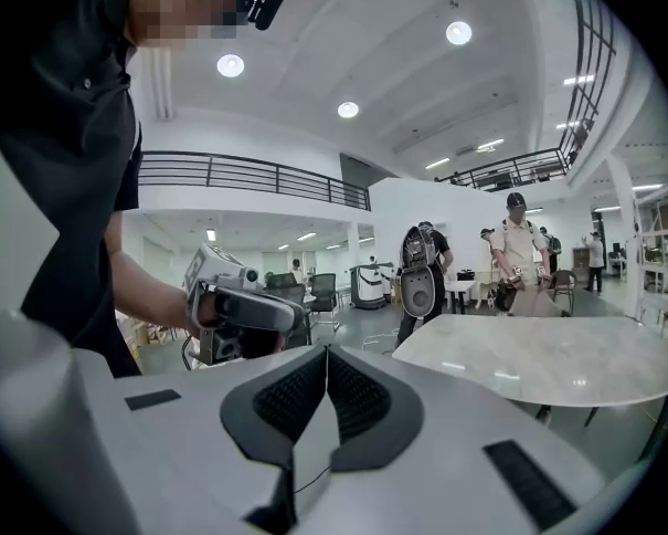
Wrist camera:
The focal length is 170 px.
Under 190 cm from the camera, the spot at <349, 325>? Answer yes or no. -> No
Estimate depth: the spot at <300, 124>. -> Roughly 385.5 cm
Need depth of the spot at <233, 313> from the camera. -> Roughly 15.3 cm
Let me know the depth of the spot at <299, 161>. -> Roughly 399.7 cm
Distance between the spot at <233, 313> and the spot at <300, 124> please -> Roughly 562.5 cm
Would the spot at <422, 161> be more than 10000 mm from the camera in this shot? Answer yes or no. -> No
